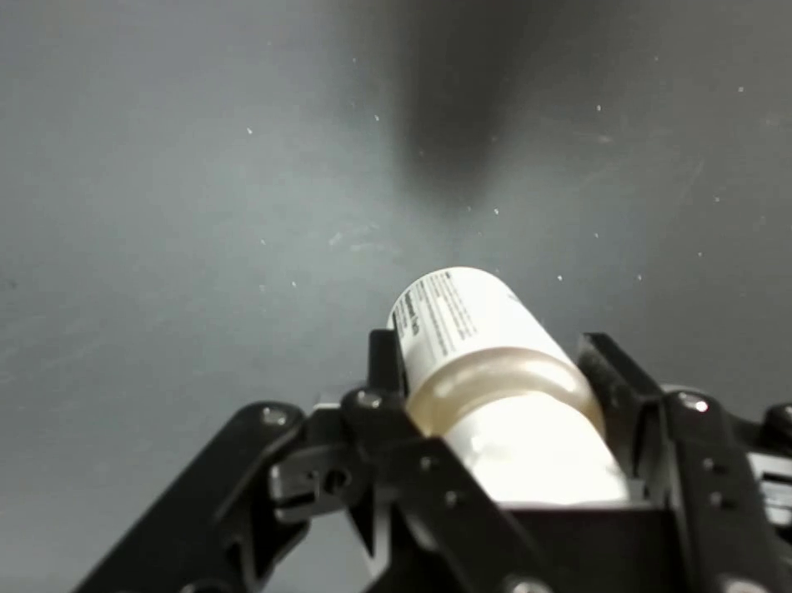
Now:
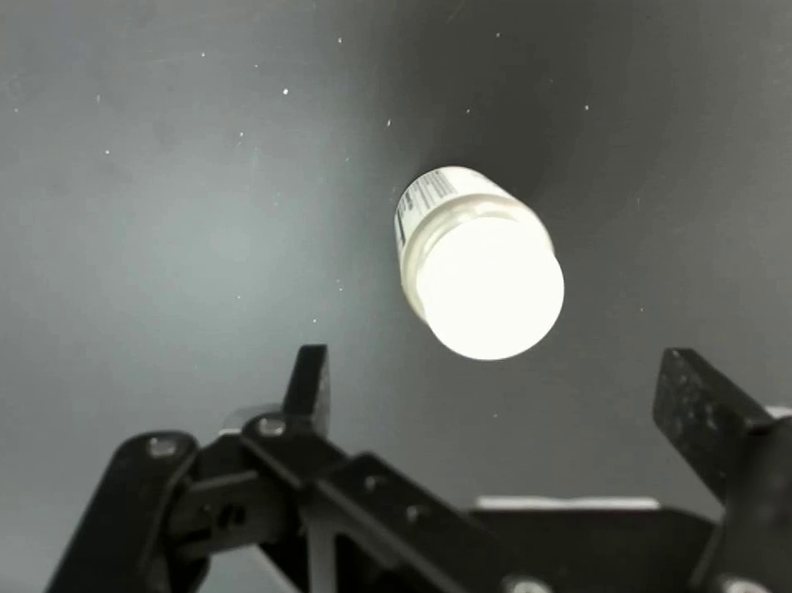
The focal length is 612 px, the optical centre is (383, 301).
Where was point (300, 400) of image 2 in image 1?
on the gripper
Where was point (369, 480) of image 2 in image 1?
on the gripper
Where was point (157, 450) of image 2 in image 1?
on the gripper
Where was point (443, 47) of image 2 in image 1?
[677, 217]
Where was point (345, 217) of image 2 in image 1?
hidden
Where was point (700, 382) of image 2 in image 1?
on the gripper
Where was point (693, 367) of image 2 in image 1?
on the gripper
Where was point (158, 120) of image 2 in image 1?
hidden
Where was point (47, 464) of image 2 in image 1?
hidden
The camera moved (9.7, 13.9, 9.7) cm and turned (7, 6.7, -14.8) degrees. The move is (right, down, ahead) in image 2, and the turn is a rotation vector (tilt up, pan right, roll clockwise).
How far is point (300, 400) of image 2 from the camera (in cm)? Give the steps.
In image 1: it moves with the camera, so can't triangulate
Estimated depth ≈ 12.7 cm
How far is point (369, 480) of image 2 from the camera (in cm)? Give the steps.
In image 1: it moves with the camera, so can't triangulate
Estimated depth ≈ 9.2 cm
